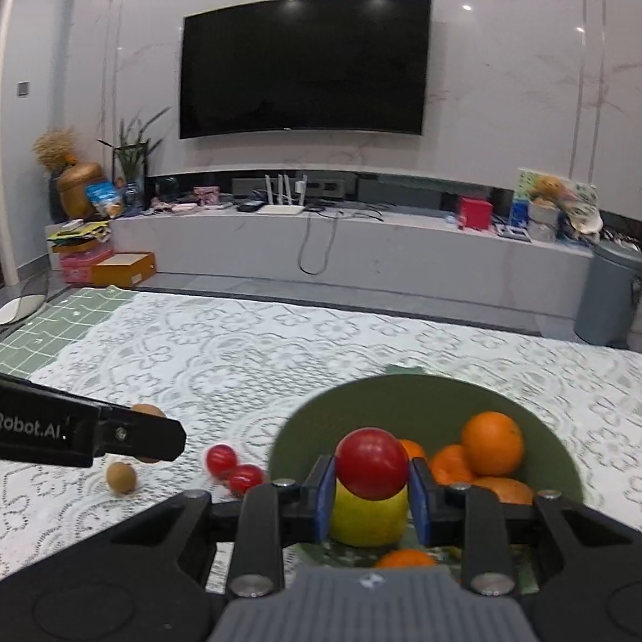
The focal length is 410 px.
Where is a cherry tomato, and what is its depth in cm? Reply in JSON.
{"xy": [221, 461], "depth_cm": 31.5}
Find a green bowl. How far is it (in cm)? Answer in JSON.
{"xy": [426, 410], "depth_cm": 32.6}
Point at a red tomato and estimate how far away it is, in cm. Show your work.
Location: (371, 459)
Edge pixels: (371, 428), (371, 500)
Size in pixels = 500 - 428 = 72 px
True size ≈ 2.5 cm
Distance = focal length × true size / size in pixels = 410 × 2.5 / 72 = 14.2 cm
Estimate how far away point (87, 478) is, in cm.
29.8
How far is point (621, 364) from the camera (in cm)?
53.8
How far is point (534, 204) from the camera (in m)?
1.61
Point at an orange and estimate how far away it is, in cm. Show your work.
Location: (493, 441)
Edge pixels: (461, 443), (524, 443)
Size in pixels = 524 - 461 = 63 px
True size ≈ 4.5 cm
Distance = focal length × true size / size in pixels = 410 × 4.5 / 63 = 29.3 cm
